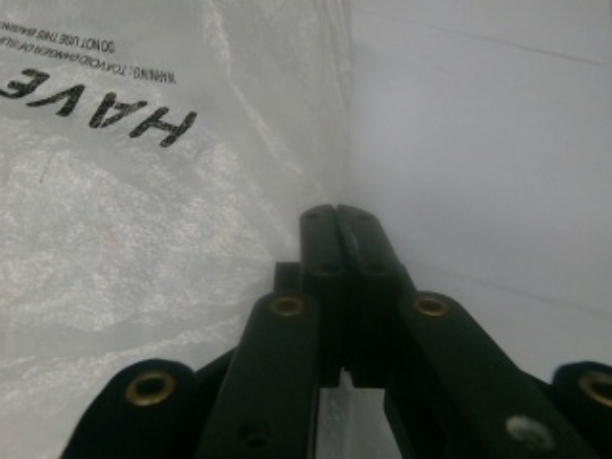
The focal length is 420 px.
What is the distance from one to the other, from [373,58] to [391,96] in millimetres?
17

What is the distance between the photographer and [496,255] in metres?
0.139

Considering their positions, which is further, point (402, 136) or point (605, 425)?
point (402, 136)

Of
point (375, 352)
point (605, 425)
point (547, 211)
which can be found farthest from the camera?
point (547, 211)

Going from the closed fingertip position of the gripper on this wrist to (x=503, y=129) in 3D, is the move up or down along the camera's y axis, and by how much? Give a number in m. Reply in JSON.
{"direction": "up", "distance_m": 0.042}

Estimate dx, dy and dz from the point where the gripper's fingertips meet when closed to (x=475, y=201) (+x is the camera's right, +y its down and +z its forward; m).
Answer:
(0.051, -0.016, 0.031)

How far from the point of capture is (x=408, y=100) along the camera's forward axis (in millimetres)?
151

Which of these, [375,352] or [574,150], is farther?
[574,150]

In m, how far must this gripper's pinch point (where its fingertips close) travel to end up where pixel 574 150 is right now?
0.101

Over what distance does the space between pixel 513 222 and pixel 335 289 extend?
0.296ft

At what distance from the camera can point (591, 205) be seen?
14.5cm

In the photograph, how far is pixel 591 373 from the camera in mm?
60

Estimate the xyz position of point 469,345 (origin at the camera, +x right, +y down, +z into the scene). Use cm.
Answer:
(2.5, 1.8, 6.3)

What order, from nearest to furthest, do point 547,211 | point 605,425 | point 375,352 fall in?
point 605,425 → point 375,352 → point 547,211

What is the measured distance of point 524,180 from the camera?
146 mm

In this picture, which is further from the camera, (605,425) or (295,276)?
(295,276)

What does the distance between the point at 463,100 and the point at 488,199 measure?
0.038m

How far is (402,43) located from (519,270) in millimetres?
95

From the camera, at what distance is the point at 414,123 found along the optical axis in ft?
0.495

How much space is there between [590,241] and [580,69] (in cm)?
7.2

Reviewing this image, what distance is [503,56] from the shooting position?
0.163m

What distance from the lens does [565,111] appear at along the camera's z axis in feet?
0.505

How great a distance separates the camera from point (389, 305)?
0.259ft

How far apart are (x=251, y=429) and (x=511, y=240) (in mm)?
120

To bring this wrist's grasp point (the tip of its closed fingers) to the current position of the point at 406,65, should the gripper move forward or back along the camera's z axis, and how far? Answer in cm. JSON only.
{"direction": "forward", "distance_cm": 4.4}

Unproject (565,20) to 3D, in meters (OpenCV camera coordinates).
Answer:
(0.111, -0.090, 0.177)

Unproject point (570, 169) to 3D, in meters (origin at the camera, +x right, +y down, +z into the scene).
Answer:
(0.095, -0.022, 0.148)
